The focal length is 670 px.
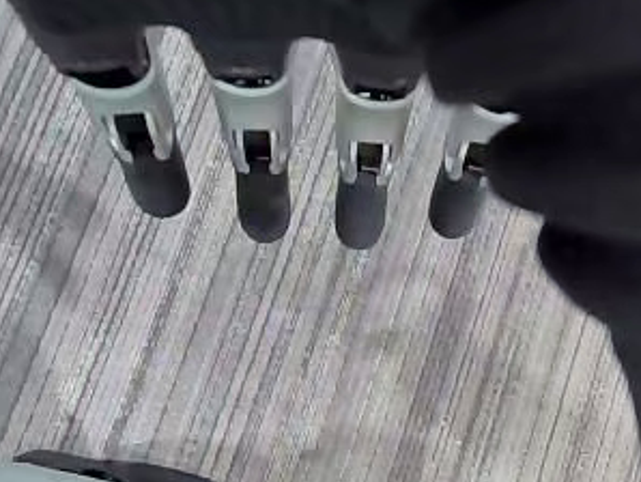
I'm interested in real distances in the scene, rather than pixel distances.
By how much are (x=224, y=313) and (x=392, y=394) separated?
0.593 feet

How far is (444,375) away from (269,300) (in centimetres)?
19.1

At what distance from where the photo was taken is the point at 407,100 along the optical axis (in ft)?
0.563

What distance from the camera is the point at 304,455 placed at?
23.93 inches

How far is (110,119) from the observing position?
16.2 cm

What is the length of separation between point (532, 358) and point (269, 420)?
28.4 centimetres

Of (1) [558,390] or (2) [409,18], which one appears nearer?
(2) [409,18]

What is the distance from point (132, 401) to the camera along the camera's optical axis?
1.933 ft

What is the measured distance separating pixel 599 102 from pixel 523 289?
0.667 meters

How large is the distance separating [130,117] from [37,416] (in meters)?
0.492

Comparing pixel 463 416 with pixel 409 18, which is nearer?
pixel 409 18

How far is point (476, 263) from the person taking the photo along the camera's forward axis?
68.7 centimetres

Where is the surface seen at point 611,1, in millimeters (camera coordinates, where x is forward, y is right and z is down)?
(53, 22, -17)

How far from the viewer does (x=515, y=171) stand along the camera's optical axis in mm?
68

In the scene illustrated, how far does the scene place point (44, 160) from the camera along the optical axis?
623 mm

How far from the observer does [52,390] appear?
1.905 feet

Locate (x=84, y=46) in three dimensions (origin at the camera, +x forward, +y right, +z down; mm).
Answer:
(132, -43, -34)

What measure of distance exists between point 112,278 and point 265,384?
0.166 metres

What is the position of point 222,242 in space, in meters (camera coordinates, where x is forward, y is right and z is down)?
(0.635, -0.092, 0.004)

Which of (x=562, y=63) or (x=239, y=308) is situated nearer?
(x=562, y=63)

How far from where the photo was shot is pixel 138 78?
0.509 feet
